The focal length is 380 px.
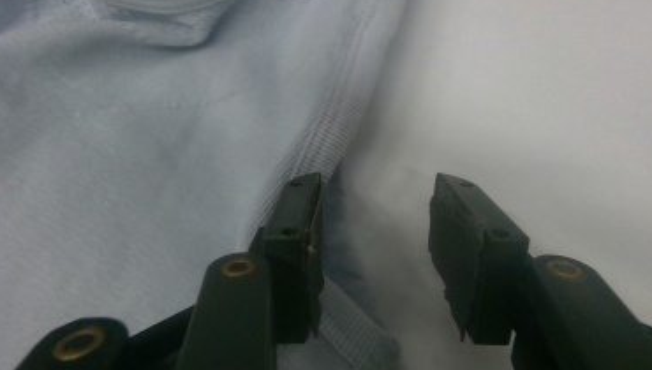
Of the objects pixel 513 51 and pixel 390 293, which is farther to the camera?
pixel 513 51

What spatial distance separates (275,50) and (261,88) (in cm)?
2.0

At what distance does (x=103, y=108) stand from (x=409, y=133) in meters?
0.144

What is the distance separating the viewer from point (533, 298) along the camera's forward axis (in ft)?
0.206

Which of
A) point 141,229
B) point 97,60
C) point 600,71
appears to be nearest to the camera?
point 600,71

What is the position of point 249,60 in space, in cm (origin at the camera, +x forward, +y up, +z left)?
(18.0, 5.8, 3.6)

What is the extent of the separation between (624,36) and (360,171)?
0.375 ft

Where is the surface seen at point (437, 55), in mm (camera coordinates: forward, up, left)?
(145, 50, -43)

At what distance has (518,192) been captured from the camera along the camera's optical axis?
121 mm

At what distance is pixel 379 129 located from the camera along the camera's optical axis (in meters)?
0.136

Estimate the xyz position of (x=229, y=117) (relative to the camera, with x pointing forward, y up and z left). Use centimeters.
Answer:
(17.4, 3.1, 4.3)

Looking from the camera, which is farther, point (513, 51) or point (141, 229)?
point (141, 229)

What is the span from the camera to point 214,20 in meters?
0.183

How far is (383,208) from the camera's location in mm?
125

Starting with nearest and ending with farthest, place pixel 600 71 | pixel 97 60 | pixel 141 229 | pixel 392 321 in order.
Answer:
pixel 392 321, pixel 600 71, pixel 141 229, pixel 97 60

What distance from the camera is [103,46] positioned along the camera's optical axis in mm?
184

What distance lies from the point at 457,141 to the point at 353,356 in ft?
0.254

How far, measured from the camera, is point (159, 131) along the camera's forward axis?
178 mm

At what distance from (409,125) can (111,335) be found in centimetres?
10.7

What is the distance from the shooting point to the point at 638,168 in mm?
120

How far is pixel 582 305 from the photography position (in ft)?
0.188

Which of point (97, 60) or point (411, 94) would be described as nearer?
point (411, 94)

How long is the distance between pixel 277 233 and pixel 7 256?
0.500 feet
